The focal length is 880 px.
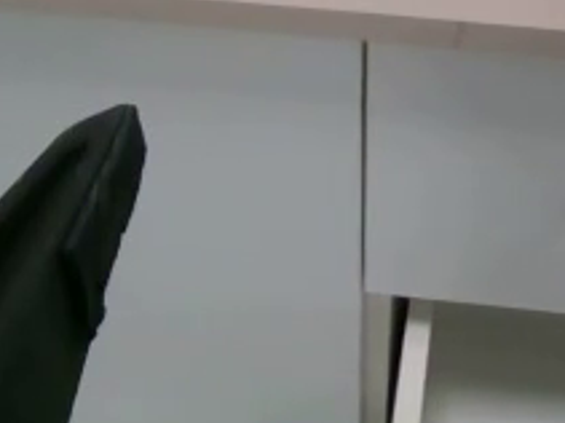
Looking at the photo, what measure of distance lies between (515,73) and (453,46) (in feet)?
0.143

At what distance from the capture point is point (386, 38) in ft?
1.444

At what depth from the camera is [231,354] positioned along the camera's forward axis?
2.222 ft

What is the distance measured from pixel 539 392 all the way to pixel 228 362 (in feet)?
0.876

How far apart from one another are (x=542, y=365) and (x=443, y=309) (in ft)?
0.340

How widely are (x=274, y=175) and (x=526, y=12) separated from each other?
18.7 centimetres

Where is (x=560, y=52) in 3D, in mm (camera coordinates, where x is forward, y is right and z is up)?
(423, 139, 80)

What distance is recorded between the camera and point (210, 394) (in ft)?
2.358

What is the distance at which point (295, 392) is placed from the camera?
0.694m

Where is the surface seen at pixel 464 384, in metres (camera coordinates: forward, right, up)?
(0.746, 0.157, -0.149)

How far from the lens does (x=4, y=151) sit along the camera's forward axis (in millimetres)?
578

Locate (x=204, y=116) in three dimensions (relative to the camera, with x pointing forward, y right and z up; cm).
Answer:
(52.2, -4.3, 5.6)

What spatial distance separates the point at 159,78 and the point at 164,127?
0.118ft

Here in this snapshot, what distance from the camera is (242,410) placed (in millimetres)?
725

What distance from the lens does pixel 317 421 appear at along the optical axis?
0.714 meters

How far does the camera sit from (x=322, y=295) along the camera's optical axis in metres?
0.612

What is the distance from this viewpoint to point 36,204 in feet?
0.360

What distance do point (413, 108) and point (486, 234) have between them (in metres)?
0.106
